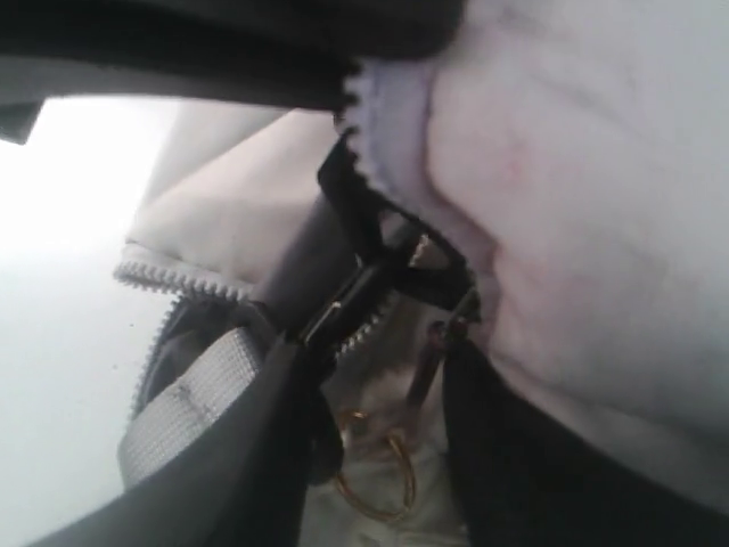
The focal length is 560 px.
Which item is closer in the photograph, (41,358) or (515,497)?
(515,497)

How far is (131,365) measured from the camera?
0.225m

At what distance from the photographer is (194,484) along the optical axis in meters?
0.071

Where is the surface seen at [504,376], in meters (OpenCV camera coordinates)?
(0.025, 0.022, 0.099)

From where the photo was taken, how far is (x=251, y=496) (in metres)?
0.069

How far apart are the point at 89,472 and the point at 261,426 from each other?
0.539 ft

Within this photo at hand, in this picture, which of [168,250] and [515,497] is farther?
[168,250]

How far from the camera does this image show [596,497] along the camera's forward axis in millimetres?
64

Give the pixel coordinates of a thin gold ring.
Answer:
(382, 480)

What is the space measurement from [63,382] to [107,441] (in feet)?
0.114

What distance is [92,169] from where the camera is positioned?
27.2cm

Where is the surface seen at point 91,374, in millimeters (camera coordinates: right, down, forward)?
(-109, 51, 228)

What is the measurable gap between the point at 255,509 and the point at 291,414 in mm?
25

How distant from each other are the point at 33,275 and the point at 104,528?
23.0cm

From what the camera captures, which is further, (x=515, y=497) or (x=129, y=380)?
(x=129, y=380)

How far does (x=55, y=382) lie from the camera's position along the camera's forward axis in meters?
0.231

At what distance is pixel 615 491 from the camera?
0.212ft

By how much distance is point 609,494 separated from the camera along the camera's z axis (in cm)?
6.4
